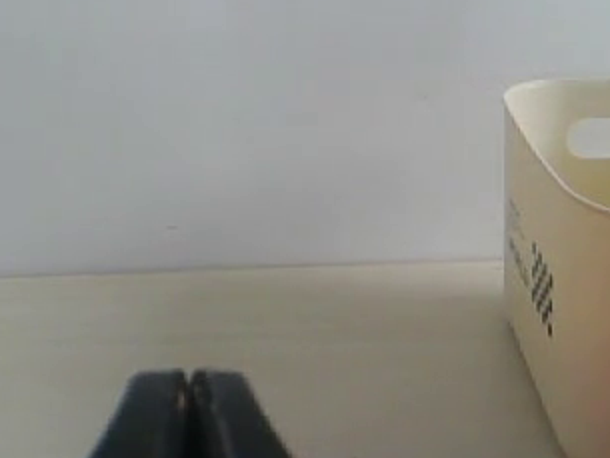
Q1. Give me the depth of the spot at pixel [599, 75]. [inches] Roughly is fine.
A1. approx. 25 in

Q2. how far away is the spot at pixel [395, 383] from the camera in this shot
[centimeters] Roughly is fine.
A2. approx. 54 cm

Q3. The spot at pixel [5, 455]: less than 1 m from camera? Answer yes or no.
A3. yes

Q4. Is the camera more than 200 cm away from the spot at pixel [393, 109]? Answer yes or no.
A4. no

